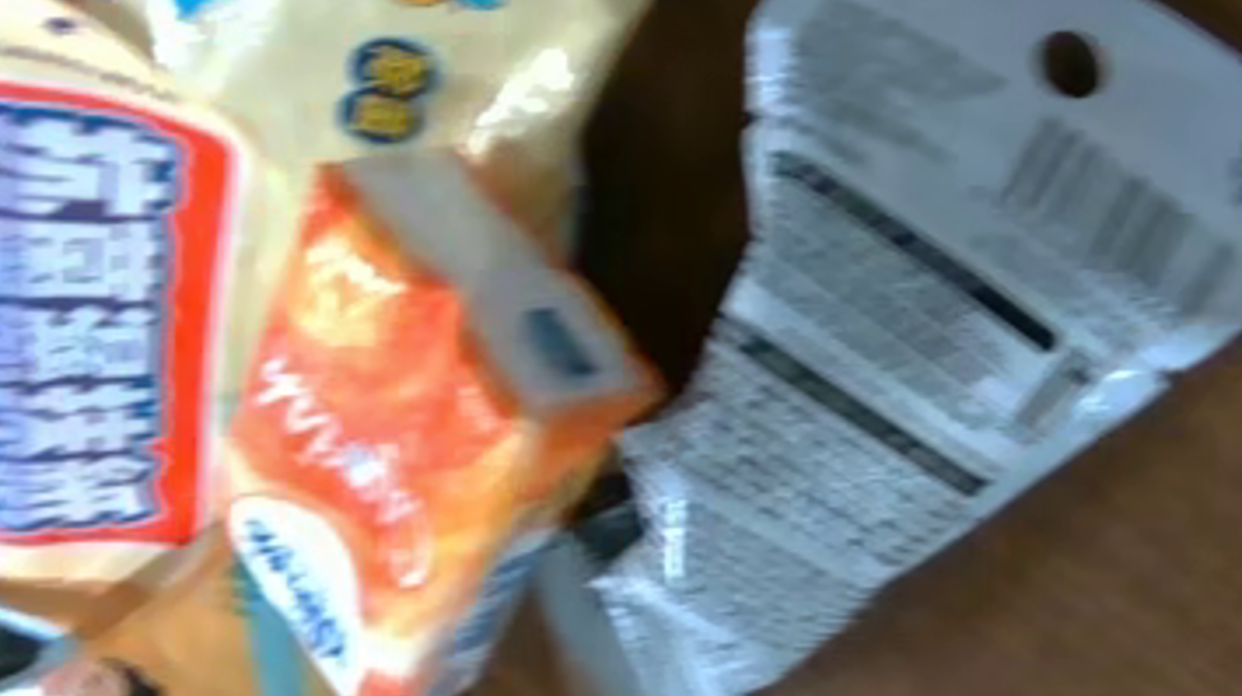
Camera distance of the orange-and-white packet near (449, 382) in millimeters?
That's 142 millimeters.
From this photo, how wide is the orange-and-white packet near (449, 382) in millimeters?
Approximately 50 millimeters.
